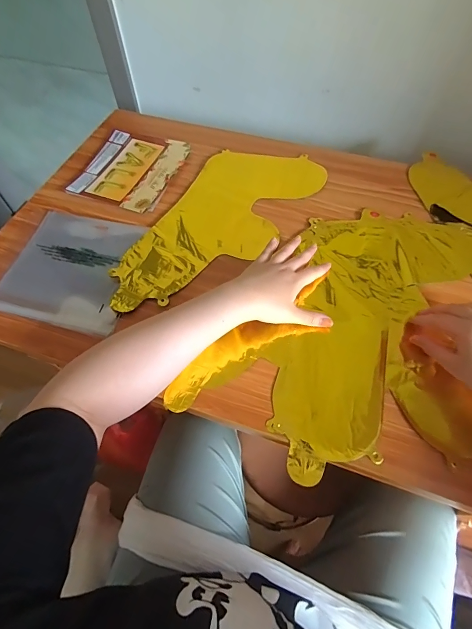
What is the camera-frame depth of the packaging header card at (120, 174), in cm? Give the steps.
Opposite edges: (65, 190), (189, 145)
Real size across the line of sight ≈ 24.7 cm
Apparent size = sqrt((189 - 65)^2 + (190 - 145)^2) = 132 px
Focal length ≈ 340 px
Distance from the camera = focal length * real size / apparent size = 340 * 24.7 / 132 = 63.6 cm
